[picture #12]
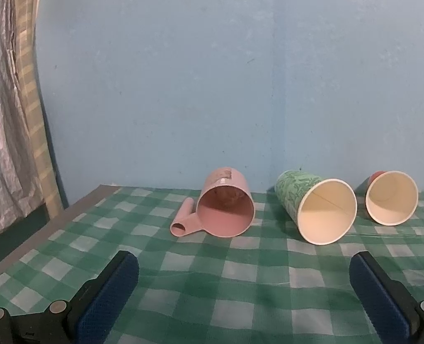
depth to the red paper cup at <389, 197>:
35.1 centimeters
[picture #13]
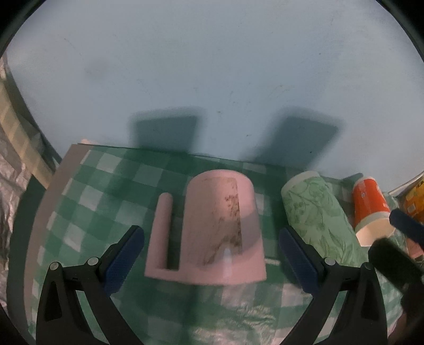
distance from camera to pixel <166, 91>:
15.0 centimeters
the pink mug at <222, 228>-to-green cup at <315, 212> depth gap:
2.8 centimeters
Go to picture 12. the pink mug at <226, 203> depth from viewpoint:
38.0 centimeters
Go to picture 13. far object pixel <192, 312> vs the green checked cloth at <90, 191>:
the green checked cloth at <90, 191>
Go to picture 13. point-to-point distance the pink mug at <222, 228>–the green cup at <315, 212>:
9.9 centimeters
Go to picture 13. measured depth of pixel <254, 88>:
13.9 centimeters
